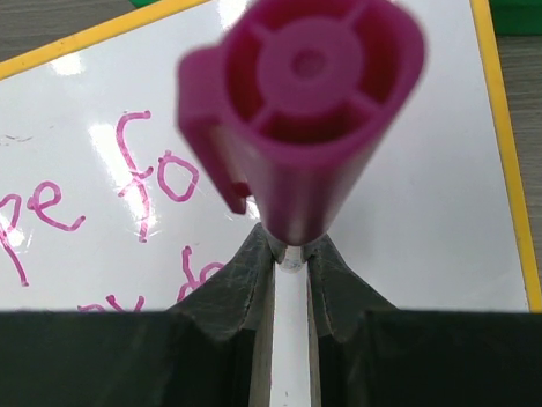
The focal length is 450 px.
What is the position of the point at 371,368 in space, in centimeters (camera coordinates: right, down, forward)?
(0.8, 1.4, 3.7)

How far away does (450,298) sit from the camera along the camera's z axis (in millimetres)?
185

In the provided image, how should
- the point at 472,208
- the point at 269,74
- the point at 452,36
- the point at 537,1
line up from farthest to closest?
the point at 537,1
the point at 472,208
the point at 452,36
the point at 269,74

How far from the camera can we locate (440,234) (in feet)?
0.578

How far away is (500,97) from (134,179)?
0.471 feet

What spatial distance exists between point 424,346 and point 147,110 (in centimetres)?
15.9

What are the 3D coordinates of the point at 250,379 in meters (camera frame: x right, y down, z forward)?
(-0.003, 0.024, 0.063)

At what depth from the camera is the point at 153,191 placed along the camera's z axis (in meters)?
0.187

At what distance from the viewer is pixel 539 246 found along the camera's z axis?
235mm

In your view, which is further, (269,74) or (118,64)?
(118,64)

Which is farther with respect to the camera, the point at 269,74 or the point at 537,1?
the point at 537,1

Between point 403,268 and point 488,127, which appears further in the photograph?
point 403,268

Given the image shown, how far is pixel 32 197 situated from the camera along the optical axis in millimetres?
195

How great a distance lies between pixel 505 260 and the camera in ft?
0.581

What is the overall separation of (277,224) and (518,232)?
0.133 m

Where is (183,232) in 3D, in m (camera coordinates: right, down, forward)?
(-0.036, 0.012, 0.192)

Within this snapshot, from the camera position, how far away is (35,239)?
20.3 centimetres

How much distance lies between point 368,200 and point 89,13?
29.5 cm

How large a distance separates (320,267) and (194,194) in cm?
9.2

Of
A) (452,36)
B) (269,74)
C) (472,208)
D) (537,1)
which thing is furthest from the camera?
(537,1)

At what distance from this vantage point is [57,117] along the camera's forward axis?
0.591 ft

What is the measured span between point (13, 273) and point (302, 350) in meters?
0.135

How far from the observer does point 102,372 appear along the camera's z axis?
0.033 m
